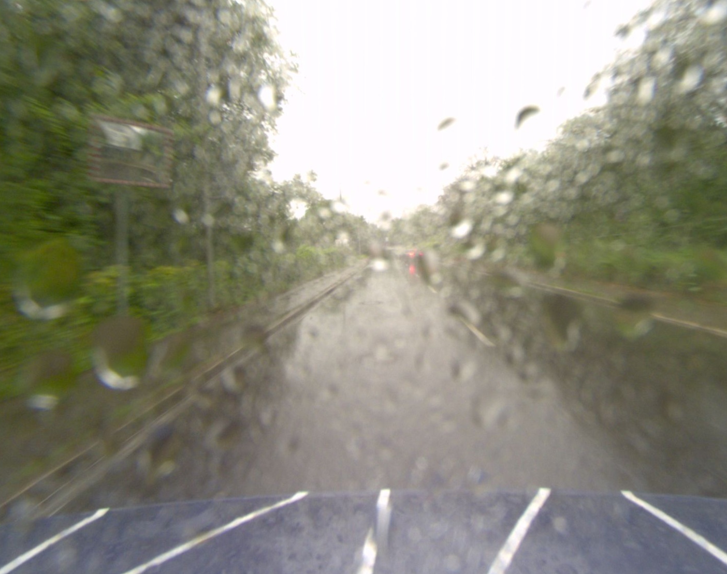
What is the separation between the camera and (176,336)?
8489mm

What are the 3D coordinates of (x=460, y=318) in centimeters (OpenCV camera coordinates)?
(233, 71, 1121)

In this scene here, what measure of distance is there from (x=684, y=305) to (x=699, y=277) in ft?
2.65

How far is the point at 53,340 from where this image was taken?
20.7ft

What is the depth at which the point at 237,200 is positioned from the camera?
12703mm

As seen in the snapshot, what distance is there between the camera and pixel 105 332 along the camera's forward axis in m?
7.08

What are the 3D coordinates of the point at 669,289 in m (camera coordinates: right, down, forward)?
(7.93, 0.04, 11.83)

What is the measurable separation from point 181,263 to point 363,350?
5.69m

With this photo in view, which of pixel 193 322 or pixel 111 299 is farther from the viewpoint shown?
pixel 193 322

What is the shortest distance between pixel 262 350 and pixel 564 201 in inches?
699

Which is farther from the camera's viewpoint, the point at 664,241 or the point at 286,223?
the point at 286,223

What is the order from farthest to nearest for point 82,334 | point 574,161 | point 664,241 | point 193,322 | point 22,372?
point 574,161 → point 664,241 → point 193,322 → point 82,334 → point 22,372

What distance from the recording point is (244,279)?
13.1 metres

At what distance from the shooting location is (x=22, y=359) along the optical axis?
18.1ft

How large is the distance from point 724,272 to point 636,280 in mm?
2739

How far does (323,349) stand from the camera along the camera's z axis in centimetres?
818

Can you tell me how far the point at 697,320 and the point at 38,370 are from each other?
36.3 ft

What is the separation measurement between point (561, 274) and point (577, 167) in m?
6.77

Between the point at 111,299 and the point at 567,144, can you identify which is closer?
the point at 111,299

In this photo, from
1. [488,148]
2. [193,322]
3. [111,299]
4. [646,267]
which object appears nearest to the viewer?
[111,299]

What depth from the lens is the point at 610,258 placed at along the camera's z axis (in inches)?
613

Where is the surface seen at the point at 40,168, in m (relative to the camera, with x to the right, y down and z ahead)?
(-6.04, -2.24, 9.05)

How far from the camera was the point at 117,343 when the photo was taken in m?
7.15
